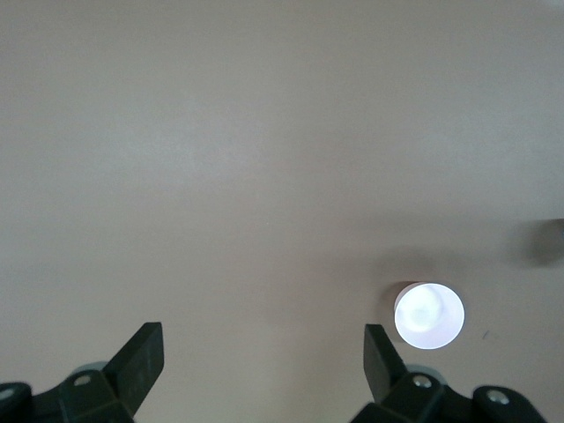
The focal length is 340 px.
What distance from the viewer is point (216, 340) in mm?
644

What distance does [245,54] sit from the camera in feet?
1.922

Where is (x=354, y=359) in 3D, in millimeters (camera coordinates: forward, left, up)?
(640, -132, -271)

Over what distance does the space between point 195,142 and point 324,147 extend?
229 millimetres

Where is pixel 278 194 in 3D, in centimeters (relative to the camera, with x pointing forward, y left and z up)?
(61.2, 1.2, 3.7)

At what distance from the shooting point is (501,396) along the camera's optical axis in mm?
94

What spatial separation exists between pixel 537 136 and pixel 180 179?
630 mm

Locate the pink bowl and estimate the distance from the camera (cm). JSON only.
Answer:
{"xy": [428, 315], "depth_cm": 60.9}

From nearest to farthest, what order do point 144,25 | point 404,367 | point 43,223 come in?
point 404,367, point 144,25, point 43,223

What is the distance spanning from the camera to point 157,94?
1.962 feet

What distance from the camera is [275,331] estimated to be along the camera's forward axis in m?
0.639

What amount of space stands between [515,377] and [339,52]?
0.676 meters

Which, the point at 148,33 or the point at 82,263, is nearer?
the point at 148,33

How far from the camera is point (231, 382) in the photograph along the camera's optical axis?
25.67 inches

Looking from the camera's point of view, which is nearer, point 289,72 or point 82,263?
point 289,72

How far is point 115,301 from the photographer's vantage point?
0.643 meters

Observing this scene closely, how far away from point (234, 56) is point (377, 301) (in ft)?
1.656

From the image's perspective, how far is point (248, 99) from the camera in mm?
595
